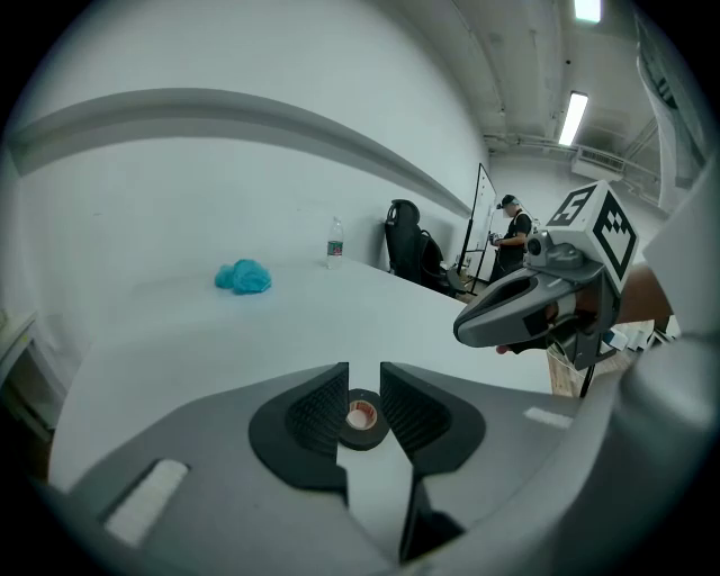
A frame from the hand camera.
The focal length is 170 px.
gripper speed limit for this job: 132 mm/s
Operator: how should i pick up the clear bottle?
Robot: grip it gently around the middle and keep it upright so the thin plastic doesn't get crushed.
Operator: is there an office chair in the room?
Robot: yes, a black one
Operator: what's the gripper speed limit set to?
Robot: 132 mm/s
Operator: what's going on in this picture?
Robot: a gripper is over a white table by a roll of black tape, with a crumpled blue thing and a clear bottle further back, and someone standing in the background.
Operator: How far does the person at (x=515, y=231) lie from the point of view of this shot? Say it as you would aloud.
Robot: Sixty inches.
